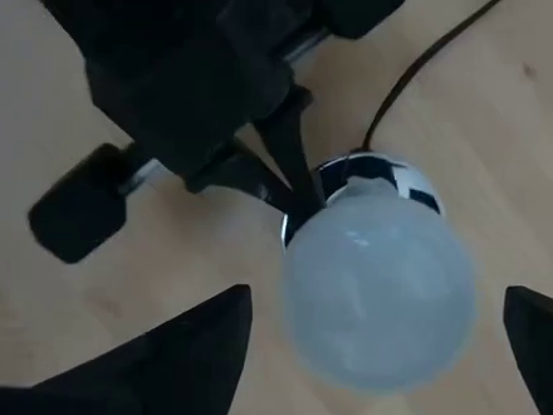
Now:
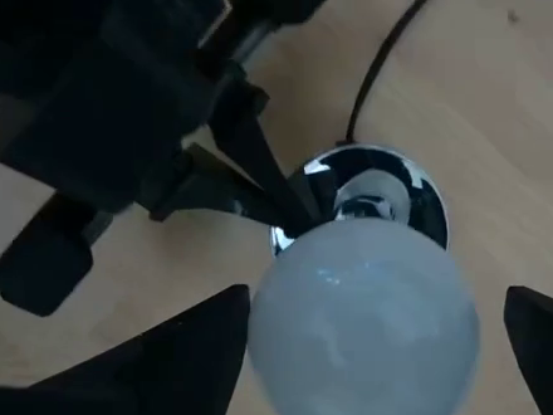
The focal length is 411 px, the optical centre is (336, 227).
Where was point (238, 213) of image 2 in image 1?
[261, 198]
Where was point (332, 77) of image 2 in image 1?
[358, 91]
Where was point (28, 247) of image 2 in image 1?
[66, 196]
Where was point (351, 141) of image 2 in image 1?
[367, 149]
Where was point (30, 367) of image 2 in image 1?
[15, 320]
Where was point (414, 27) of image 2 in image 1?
[438, 59]
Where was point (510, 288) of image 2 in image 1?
on the gripper
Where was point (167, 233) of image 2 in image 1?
[178, 209]
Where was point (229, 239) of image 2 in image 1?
[236, 224]
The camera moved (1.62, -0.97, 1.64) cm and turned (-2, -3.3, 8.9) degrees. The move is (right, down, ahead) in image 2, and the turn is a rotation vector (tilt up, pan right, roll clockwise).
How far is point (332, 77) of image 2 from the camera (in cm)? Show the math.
Same point in image 1: (358, 91)
Lens distortion: small
Corrected for the turn = (358, 91) rotated by (2, 3.3, -8.9) degrees = (359, 71)
Shift in x = 359 - 332 = 27 px
Pixels from centre = 359 - 336 = 23 px
Depth = (focal length * move right - pixels from centre * move ahead) / shift = (411 * 1.62 - 23 * 1.64) / 27 = (665.82 - 37.72) / 27 = 628.1 / 27 = 23.3 cm
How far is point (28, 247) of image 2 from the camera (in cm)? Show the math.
Same point in image 1: (66, 196)
Lens distortion: small
Corrected for the turn = (66, 196) rotated by (2, 3.3, -8.9) degrees = (96, 222)
Shift in x = 96 - 28 = 68 px
Pixels from centre = 96 - 336 = -240 px
Depth = (focal length * move right - pixels from centre * move ahead) / shift = (411 * 1.62 - (-240) * 1.64) / 68 = (665.82 - (-393.6)) / 68 = 1059.42 / 68 = 15.6 cm
